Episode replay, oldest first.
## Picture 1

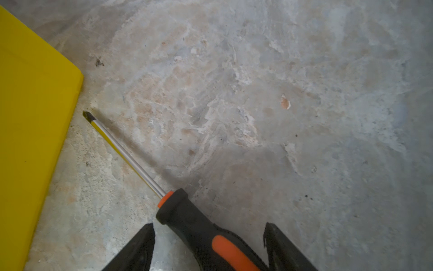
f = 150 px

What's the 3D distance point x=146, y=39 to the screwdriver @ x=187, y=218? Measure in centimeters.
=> 15.1
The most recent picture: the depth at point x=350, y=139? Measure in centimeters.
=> 11.9
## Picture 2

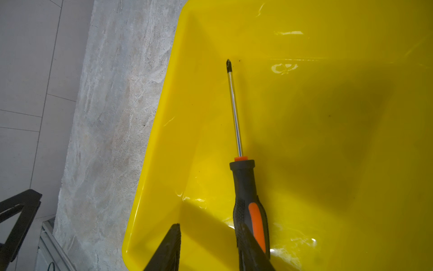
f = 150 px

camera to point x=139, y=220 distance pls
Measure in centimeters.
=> 15.2
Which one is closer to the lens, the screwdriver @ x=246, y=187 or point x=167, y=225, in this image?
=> screwdriver @ x=246, y=187
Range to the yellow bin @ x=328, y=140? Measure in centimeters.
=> 13.3
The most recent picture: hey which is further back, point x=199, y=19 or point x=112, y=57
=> point x=112, y=57
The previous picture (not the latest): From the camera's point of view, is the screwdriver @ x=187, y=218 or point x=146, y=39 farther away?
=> point x=146, y=39
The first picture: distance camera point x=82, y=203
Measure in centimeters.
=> 12.4
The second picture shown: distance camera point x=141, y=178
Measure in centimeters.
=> 15.0
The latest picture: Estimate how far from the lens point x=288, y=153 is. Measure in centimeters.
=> 14.6
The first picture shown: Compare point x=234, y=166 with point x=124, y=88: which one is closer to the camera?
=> point x=234, y=166
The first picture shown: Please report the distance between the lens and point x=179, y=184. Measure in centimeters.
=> 12.0
